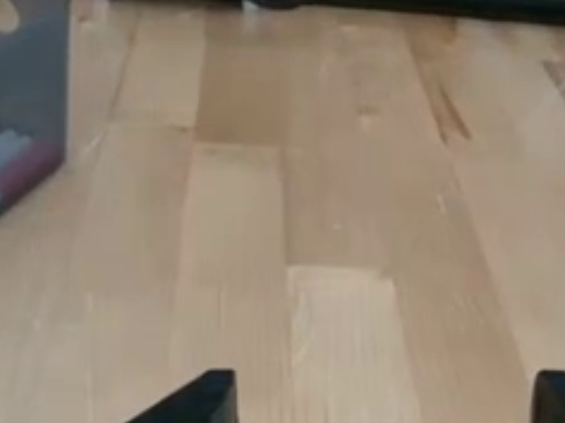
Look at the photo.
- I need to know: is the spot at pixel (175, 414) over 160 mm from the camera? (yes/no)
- no
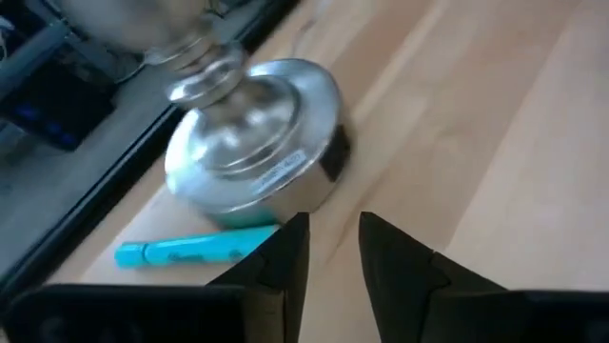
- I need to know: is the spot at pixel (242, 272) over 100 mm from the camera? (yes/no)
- no
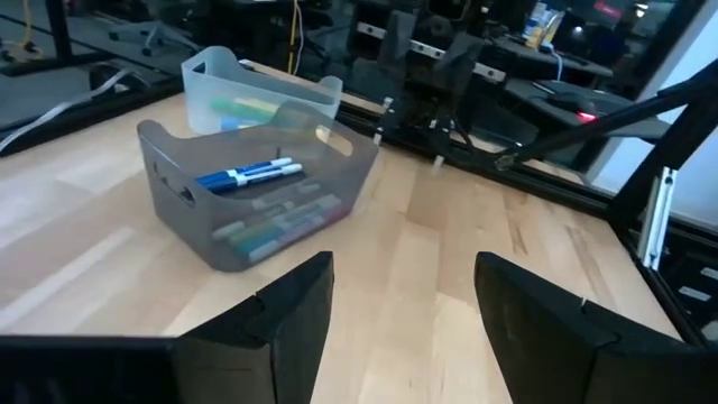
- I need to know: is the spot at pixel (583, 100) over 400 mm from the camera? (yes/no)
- yes
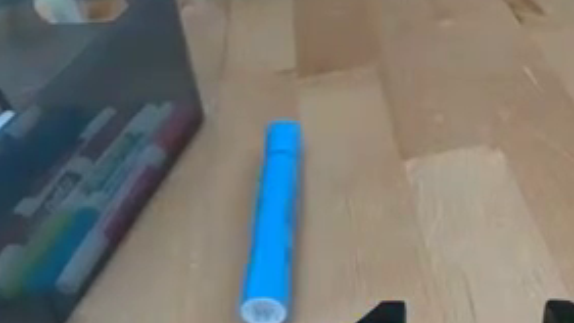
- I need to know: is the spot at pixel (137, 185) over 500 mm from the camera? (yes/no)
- no
